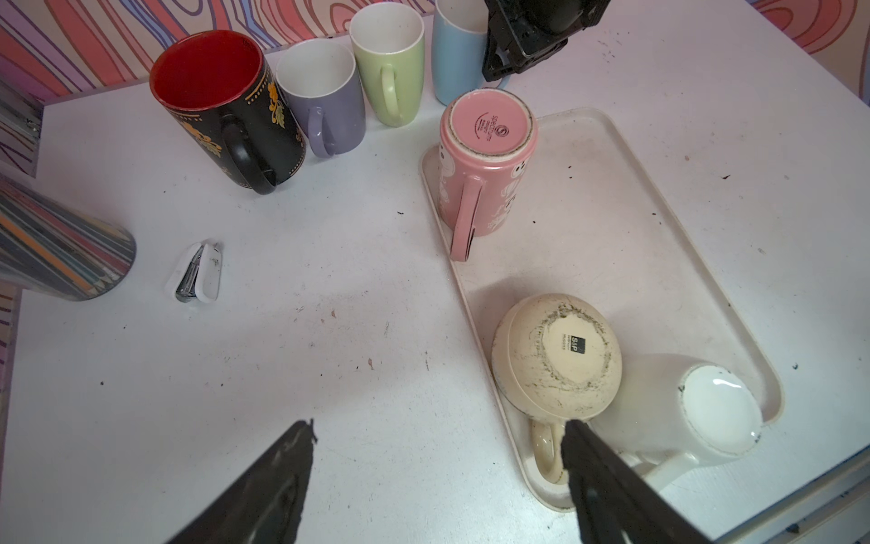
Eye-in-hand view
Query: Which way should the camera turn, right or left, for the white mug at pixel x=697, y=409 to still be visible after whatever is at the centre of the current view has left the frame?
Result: right
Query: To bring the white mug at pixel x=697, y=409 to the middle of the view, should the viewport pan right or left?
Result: right
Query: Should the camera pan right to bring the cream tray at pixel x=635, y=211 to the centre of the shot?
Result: yes
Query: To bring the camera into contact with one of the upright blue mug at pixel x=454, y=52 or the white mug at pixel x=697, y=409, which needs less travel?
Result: the white mug
